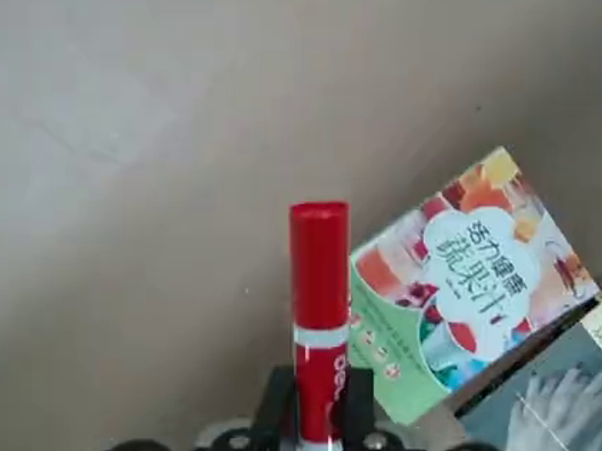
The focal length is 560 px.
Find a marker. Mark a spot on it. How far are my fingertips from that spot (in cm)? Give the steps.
Where the fingertips would meet: pixel (324, 397), depth ≈ 15.6 cm
Marker: pixel (317, 223), depth ≈ 13.5 cm
Ahead = object depth - fingertip depth = 13.5 - 15.6 = -2.1 cm
Right of the fingertips ≈ -0.1 cm
Down from the fingertips ≈ -4.9 cm
Straight-line distance = √(ahead² + right² + down²) = √((-2.1)² + (-0.1)² + (-4.9)²) = 5.3 cm
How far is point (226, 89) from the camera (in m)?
0.501
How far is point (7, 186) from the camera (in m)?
0.502
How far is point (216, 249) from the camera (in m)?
0.525
